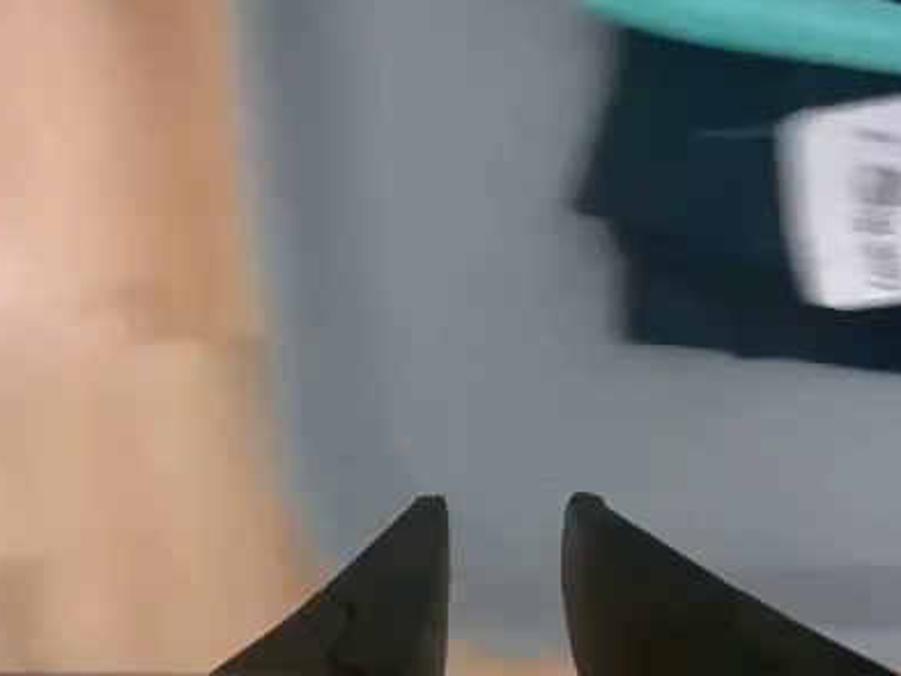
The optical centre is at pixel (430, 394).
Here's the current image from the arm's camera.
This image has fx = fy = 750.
### Find the displacement vector from the gripper fingertips to the white tag, in inches, with components along the camera axes, x forward, y left, z up.
(3.2, -3.9, 3.2)

### How many inches is the turquoise handle from the camera along each axis? The axes are x forward, y left, z up; give signed x, y, z.
(7.4, -3.5, 3.7)

